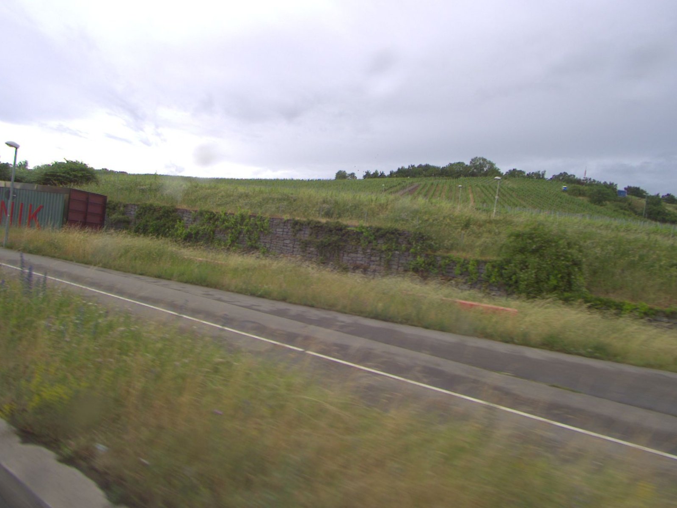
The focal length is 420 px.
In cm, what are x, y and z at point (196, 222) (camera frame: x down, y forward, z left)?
(-189, 2636, 900)

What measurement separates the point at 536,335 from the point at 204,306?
8.58m

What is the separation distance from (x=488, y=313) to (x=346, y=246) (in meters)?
11.1

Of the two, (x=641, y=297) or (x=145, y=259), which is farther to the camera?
(x=641, y=297)

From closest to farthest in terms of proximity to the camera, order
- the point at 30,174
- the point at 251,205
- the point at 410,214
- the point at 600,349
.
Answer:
1. the point at 600,349
2. the point at 410,214
3. the point at 251,205
4. the point at 30,174

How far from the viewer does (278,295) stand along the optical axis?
41.6 feet

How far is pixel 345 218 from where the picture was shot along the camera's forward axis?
24.7 metres

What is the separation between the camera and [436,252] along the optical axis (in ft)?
66.4

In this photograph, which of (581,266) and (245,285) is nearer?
(245,285)

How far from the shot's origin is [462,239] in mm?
20952

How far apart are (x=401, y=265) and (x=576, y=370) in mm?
11680

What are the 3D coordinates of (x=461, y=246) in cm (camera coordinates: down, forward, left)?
(-34, 2058, -601)

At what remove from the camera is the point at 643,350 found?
34.2ft

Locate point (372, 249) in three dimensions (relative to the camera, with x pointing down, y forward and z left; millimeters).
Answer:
(-218, 20976, -1688)

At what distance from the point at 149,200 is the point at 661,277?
30049mm

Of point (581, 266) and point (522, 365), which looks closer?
point (522, 365)

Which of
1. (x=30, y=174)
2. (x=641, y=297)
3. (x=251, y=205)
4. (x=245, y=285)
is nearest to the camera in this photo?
(x=245, y=285)

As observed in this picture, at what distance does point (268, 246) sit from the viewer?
23582 mm

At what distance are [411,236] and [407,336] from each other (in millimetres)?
11302

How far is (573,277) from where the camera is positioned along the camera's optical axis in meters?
16.6

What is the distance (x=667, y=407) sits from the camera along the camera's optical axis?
6.92m

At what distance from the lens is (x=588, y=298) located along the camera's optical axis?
1609 cm

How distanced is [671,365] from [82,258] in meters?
18.6
